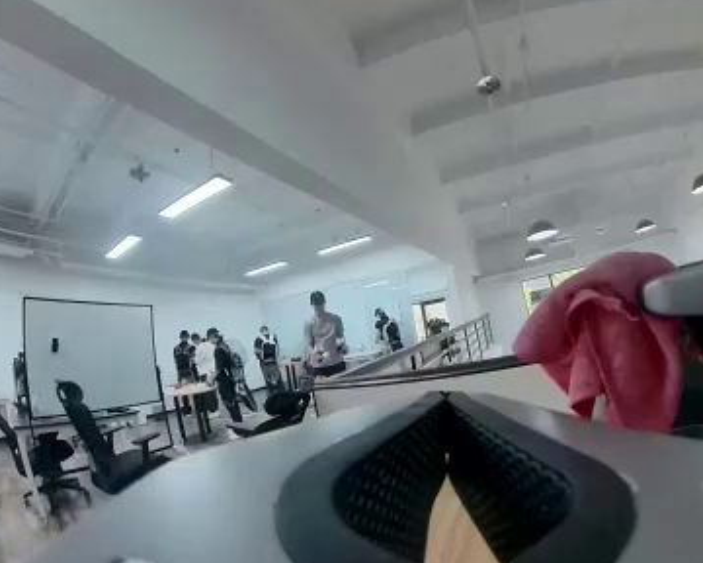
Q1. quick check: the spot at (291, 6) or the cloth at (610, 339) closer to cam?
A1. the cloth at (610, 339)

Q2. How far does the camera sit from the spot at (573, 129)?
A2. approx. 340.0 centimeters

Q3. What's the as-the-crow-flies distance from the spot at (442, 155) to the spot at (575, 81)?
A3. approx. 226.2 centimeters

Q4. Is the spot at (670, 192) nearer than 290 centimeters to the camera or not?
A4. nope

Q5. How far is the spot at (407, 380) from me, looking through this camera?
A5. approx. 125.2 centimeters

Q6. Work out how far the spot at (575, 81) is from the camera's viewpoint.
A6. approx. 242.4 centimeters

